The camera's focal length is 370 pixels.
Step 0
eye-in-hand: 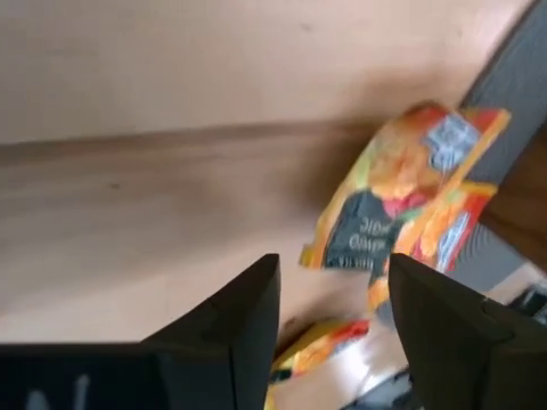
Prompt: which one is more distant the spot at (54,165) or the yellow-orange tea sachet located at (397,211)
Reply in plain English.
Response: The yellow-orange tea sachet located at (397,211) is deeper.

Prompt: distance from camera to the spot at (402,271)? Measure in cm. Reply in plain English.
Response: It's about 9.1 centimeters away.

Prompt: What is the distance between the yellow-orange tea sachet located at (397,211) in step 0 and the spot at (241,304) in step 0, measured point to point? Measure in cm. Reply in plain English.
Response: 7.2 centimeters or so.

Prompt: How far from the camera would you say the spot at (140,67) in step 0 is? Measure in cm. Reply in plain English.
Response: 7.1 centimeters, roughly.

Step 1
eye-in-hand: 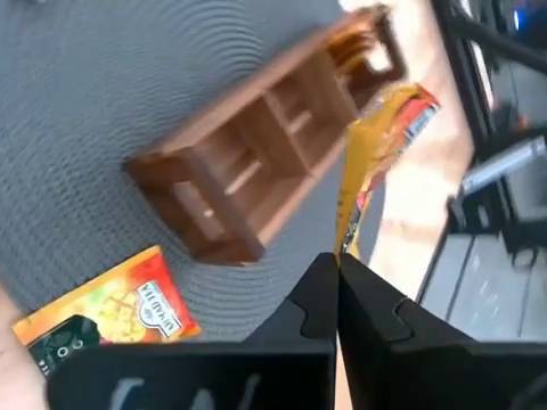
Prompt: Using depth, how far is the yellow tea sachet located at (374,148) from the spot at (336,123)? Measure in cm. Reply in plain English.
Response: Somewhere around 21.4 centimeters.

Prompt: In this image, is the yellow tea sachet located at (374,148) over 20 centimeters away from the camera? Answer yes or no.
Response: No.

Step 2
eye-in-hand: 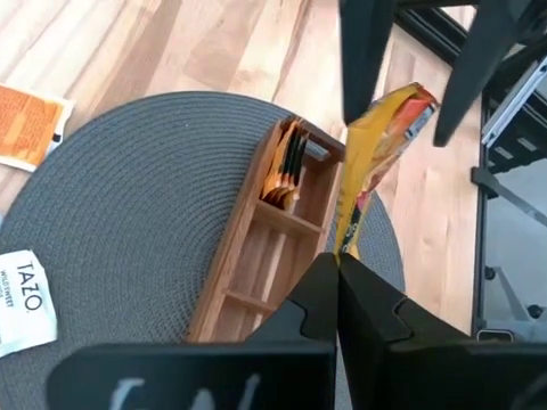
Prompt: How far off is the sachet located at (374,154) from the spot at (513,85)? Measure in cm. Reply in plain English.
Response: Somewhere around 60.8 centimeters.

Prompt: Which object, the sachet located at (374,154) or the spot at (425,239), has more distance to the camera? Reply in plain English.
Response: Farther: the spot at (425,239)

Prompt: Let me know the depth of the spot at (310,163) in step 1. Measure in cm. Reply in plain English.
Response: 26.6 centimeters or so.

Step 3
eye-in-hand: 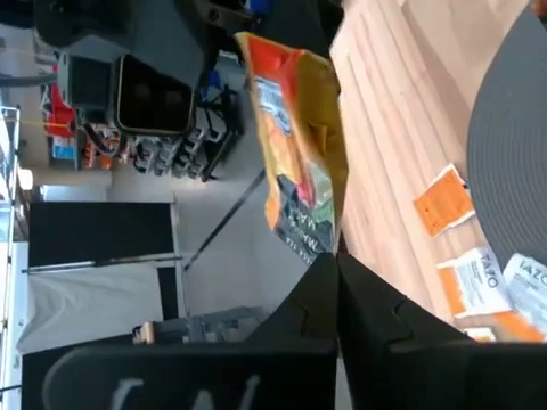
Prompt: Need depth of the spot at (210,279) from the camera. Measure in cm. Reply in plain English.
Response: 405.7 centimeters, roughly.

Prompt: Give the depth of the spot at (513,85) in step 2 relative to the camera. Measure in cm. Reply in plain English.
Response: Roughly 56.0 centimeters from the viewpoint.

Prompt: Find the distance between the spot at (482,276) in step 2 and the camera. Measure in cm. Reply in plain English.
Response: Roughly 47.0 centimeters from the viewpoint.

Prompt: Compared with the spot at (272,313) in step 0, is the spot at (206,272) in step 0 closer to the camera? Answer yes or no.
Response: No.

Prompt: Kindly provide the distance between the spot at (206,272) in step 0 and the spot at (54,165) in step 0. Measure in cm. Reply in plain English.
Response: Around 5.8 centimeters.

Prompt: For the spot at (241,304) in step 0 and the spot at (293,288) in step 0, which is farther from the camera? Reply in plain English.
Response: The spot at (293,288) in step 0 is the farther one.

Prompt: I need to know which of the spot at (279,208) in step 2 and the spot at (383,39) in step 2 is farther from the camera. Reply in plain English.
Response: I'd go with the spot at (279,208) in step 2.

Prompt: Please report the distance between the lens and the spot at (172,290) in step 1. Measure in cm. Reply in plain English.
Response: Somewhere near 22.3 centimeters.

